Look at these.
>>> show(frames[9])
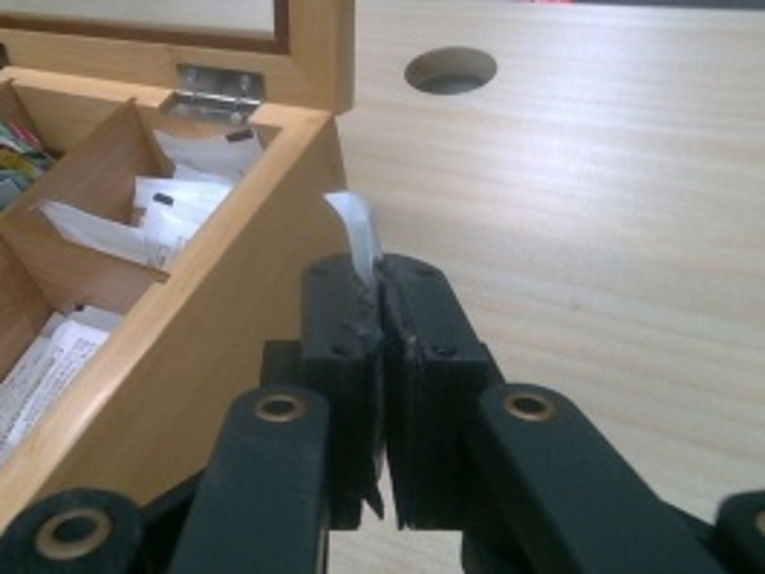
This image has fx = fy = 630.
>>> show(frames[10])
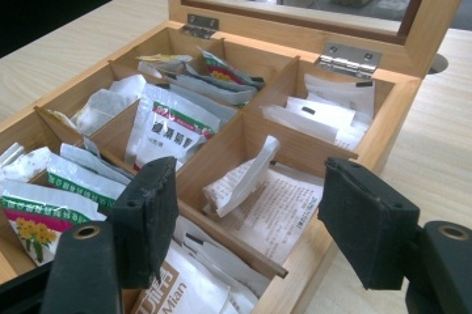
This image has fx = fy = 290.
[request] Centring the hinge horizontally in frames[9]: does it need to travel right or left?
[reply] right
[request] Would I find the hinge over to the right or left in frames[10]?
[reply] right
